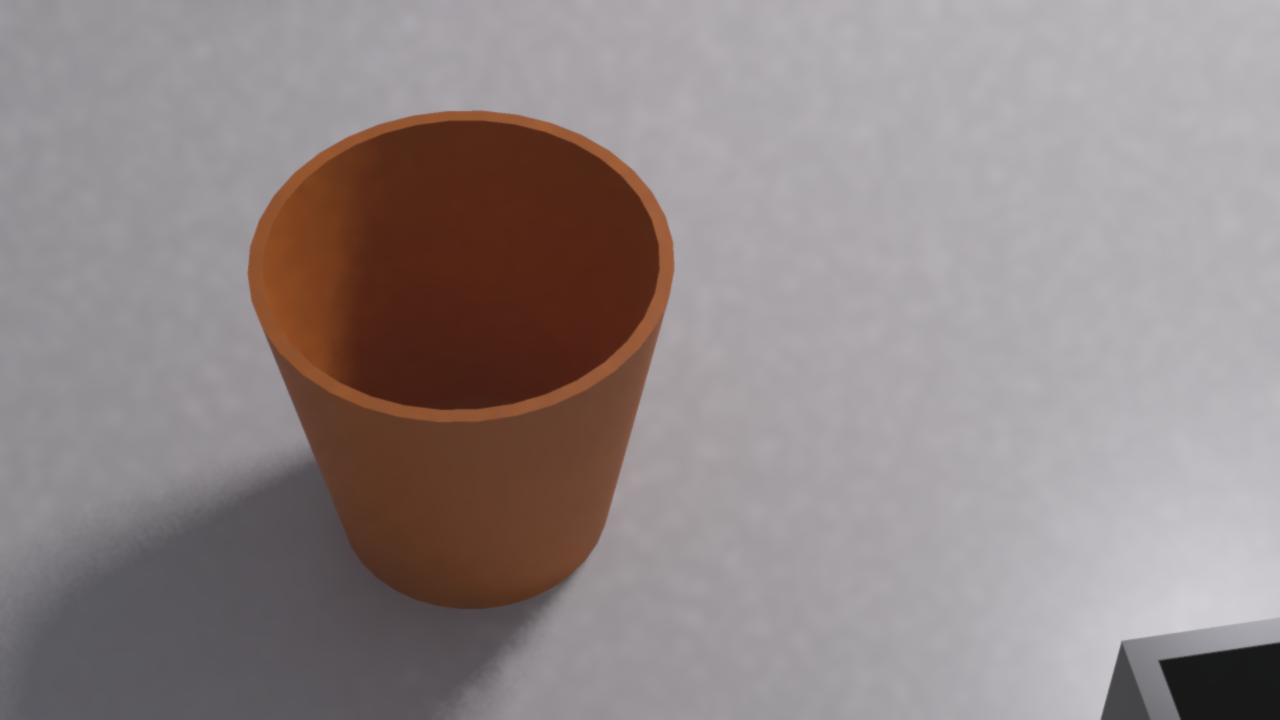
width of the cup in scene (cm):
8
the cup depth value (cm):
59
